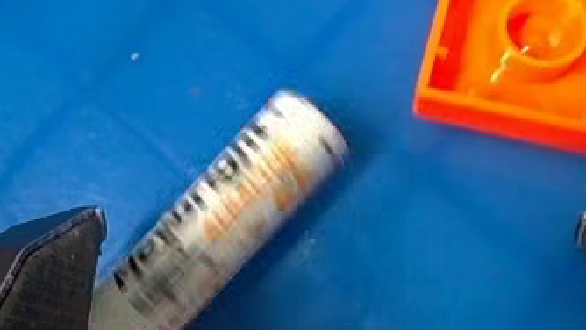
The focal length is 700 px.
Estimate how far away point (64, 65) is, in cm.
13.7
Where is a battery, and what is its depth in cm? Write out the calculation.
Position in the image: (218, 230)
Edge pixels: (177, 199), (244, 263)
Apparent span = √((244 − 177)² + (263 − 199)²) = 93 px
Actual span ≈ 1.5 cm
Depth = focal length × actual span / apparent span = 700 × 1.5 / 93 = 11.3 cm
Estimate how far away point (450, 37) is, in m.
0.116
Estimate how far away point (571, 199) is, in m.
0.114
